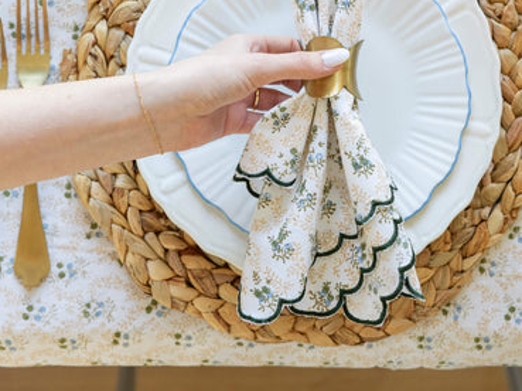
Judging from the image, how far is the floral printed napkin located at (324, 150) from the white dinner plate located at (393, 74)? It comes to 10.7 cm.
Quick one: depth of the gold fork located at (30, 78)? That's 69.5 cm.
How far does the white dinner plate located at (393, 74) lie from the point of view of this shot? 68.5 cm from the camera.
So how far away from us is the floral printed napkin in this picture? 60.8 cm or so.
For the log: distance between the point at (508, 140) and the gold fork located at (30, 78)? That's roughly 36.4 cm.
